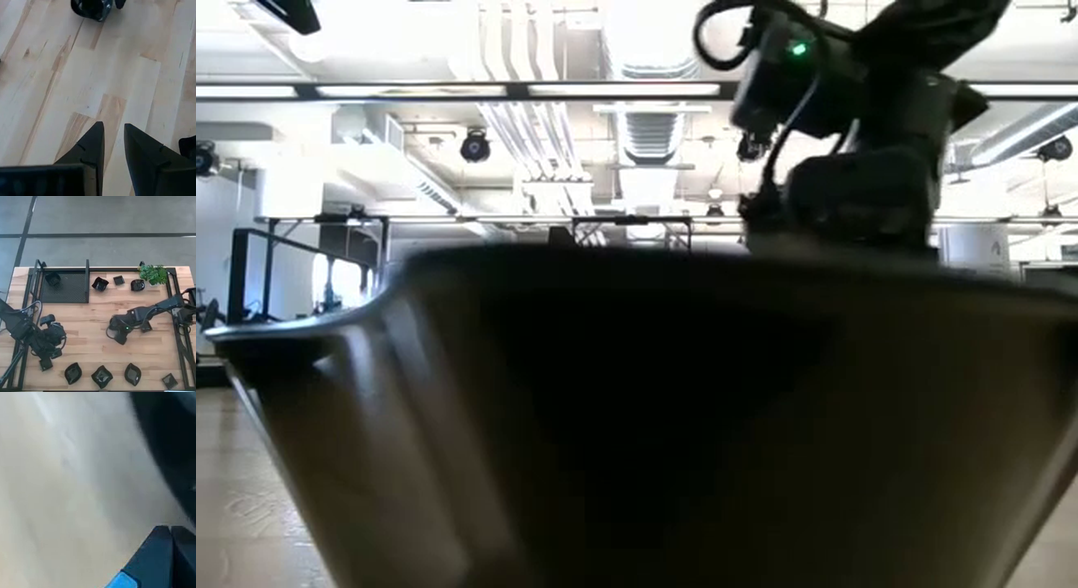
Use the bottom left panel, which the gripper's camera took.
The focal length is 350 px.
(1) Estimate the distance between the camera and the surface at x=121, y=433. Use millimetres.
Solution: 114 millimeters
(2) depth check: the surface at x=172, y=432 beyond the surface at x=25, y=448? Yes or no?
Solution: no
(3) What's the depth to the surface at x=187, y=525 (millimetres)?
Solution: 110 millimeters
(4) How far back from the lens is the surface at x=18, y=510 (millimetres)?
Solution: 134 millimeters
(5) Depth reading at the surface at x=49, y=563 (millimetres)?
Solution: 133 millimeters
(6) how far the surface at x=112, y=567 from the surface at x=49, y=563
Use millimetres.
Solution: 25 millimeters
